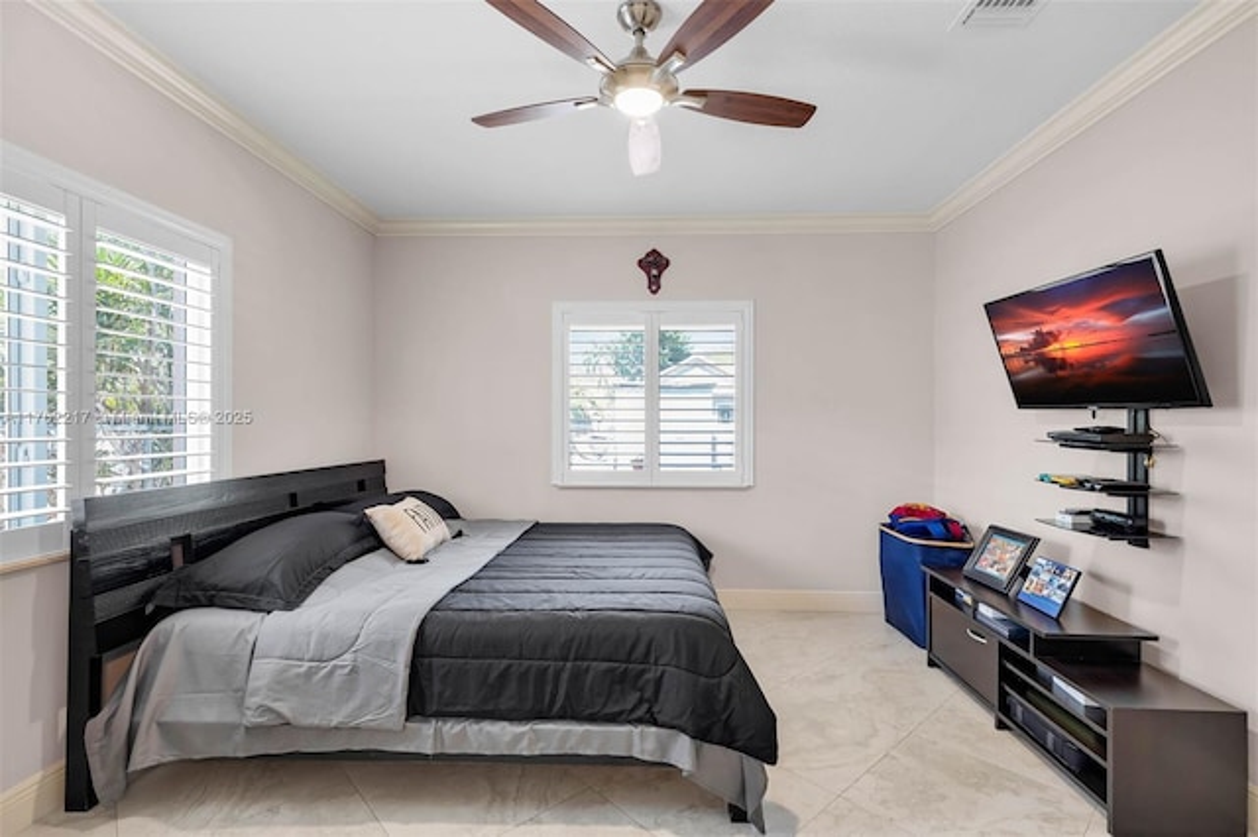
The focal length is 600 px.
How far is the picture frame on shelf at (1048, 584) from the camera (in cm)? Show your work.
Opposite edges: (1061, 562), (1036, 611)
Real size ≈ 23.2 cm
Size in pixels = √((1061 − 1036)² + (611 − 562)²) = 55 px
Depth = focal length × real size / size in pixels = 600 × 23.2 / 55 = 253.1 cm
